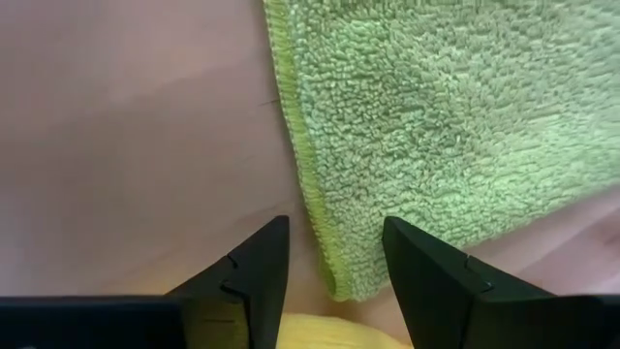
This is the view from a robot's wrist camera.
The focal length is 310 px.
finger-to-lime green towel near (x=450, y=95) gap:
60 mm
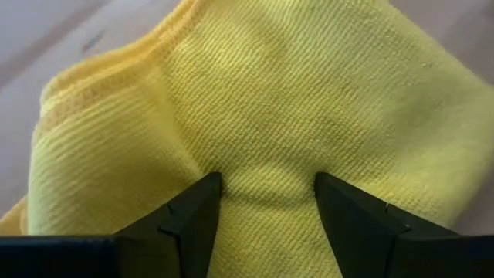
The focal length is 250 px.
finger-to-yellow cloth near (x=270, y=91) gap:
41 mm
